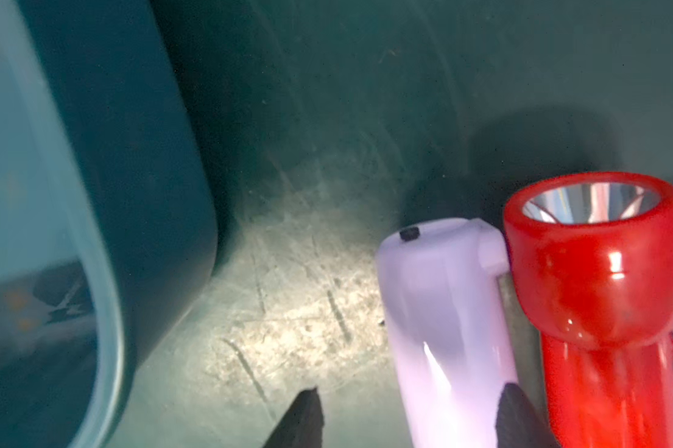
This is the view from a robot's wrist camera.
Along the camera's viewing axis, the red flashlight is 10.1 cm out.
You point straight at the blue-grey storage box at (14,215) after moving 14.4 cm to the left and 1.1 cm up.
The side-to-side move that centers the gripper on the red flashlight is 4.8 cm to the right.
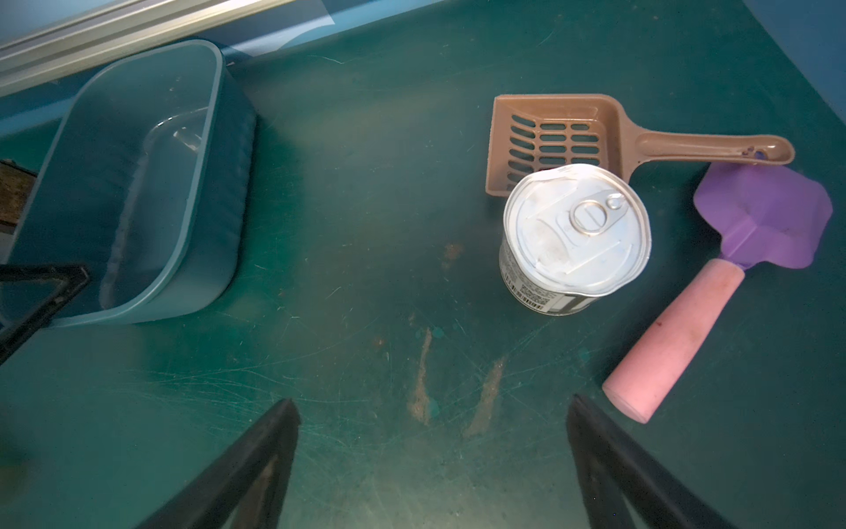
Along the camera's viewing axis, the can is 16.7 cm out.
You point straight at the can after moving 8.6 cm to the right and 1.9 cm up.
